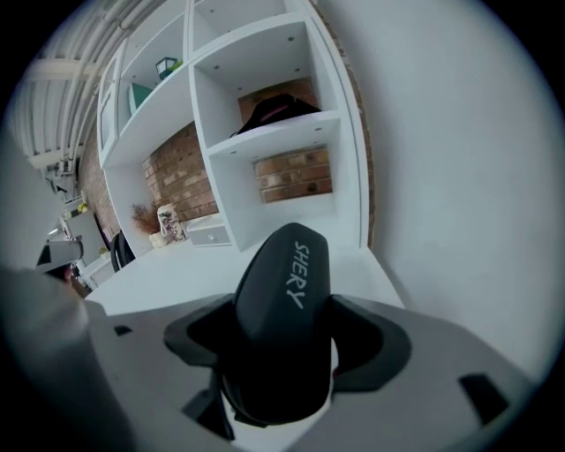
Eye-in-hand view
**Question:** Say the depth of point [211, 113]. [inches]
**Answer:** Somewhere near 9.1 in.

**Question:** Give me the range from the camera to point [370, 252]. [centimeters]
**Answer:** Around 22.7 cm.

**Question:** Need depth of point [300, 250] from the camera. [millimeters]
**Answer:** I'd estimate 116 mm.

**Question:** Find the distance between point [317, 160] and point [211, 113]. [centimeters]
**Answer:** Around 38.6 cm.

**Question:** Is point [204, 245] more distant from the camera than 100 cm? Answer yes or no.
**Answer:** no

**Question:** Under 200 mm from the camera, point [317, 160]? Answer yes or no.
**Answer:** no

